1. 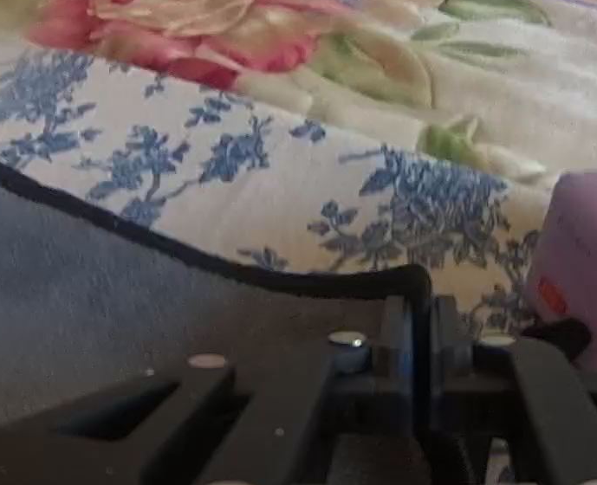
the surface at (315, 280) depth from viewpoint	22.2 cm
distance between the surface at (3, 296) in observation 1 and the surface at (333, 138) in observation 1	16.7 cm
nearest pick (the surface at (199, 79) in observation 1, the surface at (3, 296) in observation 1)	The surface at (3, 296) in observation 1
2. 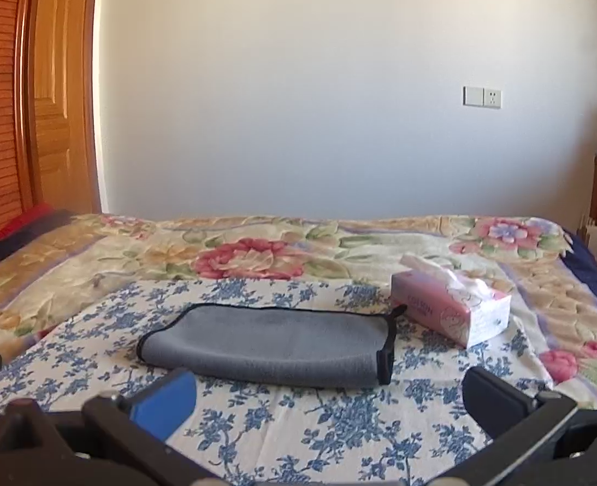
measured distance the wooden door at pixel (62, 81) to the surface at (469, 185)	208.8 cm
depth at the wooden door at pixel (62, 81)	171.7 cm
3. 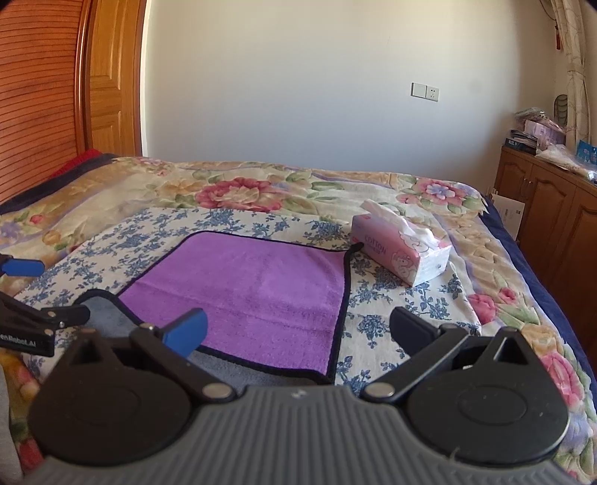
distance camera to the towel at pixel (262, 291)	36.0 cm
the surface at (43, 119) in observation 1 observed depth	31.4 cm
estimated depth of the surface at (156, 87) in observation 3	161.3 cm
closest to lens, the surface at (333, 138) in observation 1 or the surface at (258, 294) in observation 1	The surface at (258, 294) in observation 1
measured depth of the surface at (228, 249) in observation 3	45.7 cm
